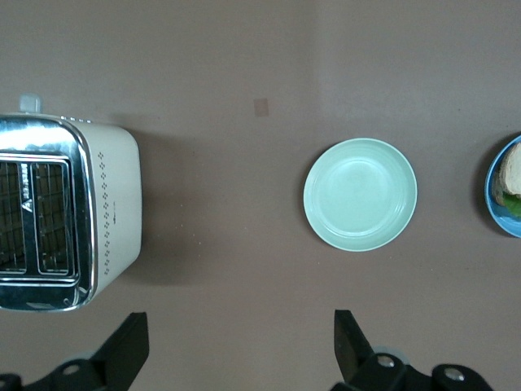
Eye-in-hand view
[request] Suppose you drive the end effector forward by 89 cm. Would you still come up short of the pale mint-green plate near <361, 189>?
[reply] No
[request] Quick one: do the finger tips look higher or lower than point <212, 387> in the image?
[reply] Higher
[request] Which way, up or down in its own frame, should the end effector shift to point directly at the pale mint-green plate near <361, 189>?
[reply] Up
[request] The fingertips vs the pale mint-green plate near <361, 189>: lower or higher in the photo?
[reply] Lower
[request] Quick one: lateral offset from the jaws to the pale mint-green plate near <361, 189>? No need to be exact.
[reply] 7 in right
